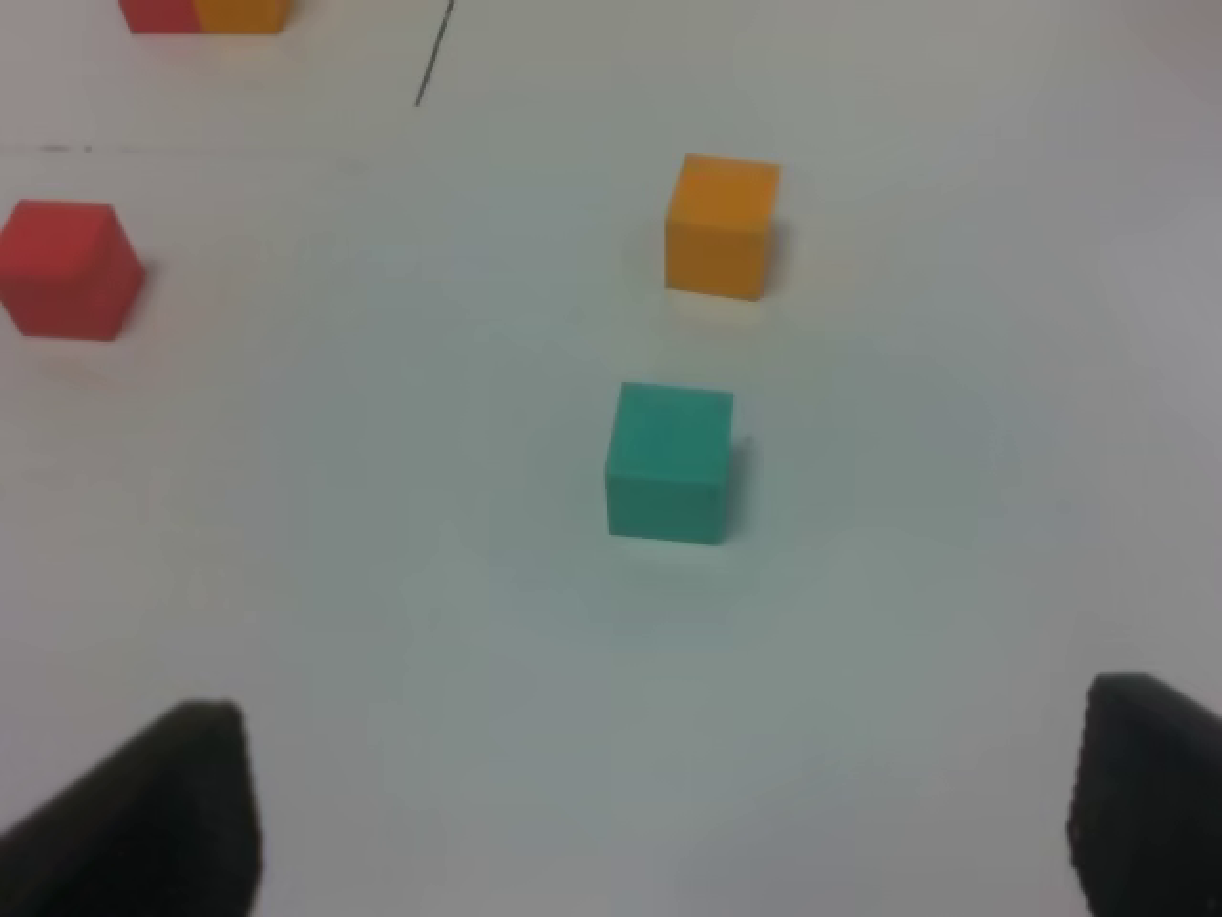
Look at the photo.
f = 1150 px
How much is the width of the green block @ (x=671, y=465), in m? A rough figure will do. Best guess: 0.04 metres.
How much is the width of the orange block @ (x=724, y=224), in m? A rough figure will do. Best guess: 0.04 metres.
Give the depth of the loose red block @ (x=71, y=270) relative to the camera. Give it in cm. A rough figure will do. Somewhere near 45 centimetres.
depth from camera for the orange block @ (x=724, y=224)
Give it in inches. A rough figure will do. Roughly 18 inches from the viewpoint.
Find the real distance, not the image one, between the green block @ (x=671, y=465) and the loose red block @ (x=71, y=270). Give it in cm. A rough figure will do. Best guess: 25 centimetres.
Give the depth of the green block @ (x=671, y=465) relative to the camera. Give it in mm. It's 387 millimetres away.
